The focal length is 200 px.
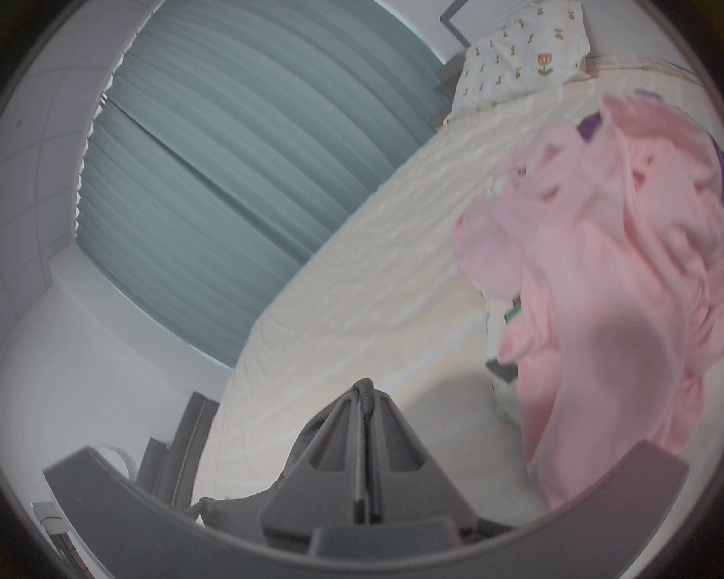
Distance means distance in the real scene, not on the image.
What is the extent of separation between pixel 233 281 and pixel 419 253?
5.336ft

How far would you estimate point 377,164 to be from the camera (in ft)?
3.661

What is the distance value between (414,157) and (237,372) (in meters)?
1.320

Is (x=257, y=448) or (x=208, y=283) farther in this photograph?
(x=208, y=283)

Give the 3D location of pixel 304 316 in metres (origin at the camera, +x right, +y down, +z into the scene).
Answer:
(-0.167, 0.080, 0.569)

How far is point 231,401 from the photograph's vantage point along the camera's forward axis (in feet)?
2.168

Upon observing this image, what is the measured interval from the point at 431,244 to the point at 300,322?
1.403 feet

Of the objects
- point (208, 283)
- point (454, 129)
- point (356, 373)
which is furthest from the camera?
point (208, 283)

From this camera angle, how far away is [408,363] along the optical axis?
212 millimetres

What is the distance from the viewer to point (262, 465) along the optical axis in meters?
0.273

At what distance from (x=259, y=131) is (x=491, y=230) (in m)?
1.393

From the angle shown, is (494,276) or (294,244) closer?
(494,276)

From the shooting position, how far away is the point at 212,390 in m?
1.725

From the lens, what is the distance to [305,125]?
949 millimetres

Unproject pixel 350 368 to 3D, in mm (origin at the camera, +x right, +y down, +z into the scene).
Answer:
(-17, 115, 281)

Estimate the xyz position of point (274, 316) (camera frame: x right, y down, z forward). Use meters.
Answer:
(-0.420, 0.131, 0.905)

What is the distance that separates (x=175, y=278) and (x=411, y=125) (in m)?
2.215

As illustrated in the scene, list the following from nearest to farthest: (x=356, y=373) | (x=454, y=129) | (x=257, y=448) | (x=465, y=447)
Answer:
(x=465, y=447)
(x=356, y=373)
(x=257, y=448)
(x=454, y=129)

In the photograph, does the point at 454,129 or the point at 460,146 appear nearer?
the point at 460,146

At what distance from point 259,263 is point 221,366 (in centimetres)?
152.5

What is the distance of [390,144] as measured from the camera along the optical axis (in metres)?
1.055

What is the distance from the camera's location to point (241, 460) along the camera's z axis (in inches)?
13.07

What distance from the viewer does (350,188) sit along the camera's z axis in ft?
3.878
